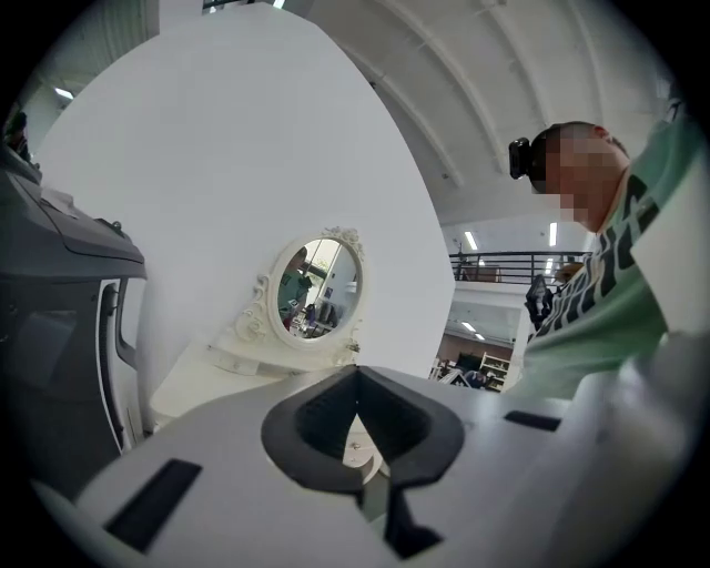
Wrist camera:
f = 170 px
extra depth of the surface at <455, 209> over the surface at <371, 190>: 339.7 centimetres
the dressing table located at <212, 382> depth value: 41.5 centimetres
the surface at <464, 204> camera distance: 424.5 centimetres
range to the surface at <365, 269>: 100.2 centimetres
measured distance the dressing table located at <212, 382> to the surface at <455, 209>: 605.5 centimetres
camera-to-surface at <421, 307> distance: 147.9 centimetres
